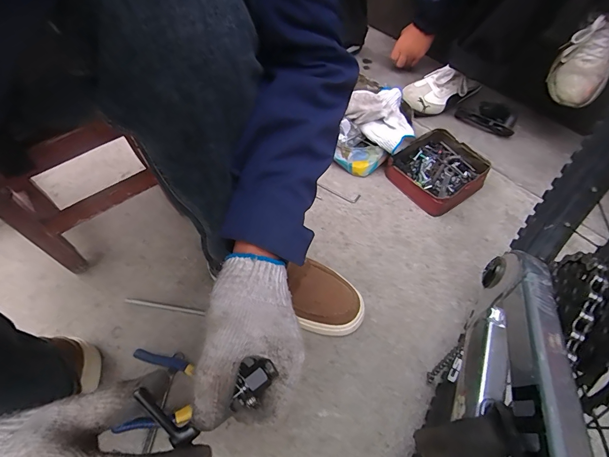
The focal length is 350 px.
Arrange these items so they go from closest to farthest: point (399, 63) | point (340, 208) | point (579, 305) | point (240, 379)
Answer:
1. point (579, 305)
2. point (240, 379)
3. point (340, 208)
4. point (399, 63)

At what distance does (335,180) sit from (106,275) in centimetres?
48.3

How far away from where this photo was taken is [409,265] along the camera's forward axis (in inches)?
25.26

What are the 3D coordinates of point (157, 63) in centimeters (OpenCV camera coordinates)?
(-9.2, -10.4, 22.3)

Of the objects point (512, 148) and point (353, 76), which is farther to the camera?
point (512, 148)

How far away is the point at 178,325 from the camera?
592 millimetres

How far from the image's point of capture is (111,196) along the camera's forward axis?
1.936 ft

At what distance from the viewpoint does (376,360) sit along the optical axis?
54.9cm

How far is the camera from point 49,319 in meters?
0.597

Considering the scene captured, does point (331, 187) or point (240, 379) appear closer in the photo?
point (240, 379)

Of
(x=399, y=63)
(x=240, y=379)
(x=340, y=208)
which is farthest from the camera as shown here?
(x=399, y=63)

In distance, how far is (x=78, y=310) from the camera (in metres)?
0.611

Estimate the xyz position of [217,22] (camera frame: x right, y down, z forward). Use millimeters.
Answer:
(-54, -129, 222)

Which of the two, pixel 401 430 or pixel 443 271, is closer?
pixel 401 430

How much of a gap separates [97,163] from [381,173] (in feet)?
2.085

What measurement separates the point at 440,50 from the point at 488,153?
0.993 feet

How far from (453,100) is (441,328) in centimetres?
56.3

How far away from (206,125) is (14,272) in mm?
603

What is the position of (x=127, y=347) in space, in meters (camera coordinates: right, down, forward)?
(-0.286, 0.192, 0.574)

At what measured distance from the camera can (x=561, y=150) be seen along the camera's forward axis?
784mm

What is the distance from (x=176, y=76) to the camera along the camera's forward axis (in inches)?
9.12

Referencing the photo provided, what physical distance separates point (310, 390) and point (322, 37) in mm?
465

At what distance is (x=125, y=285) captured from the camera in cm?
63.8
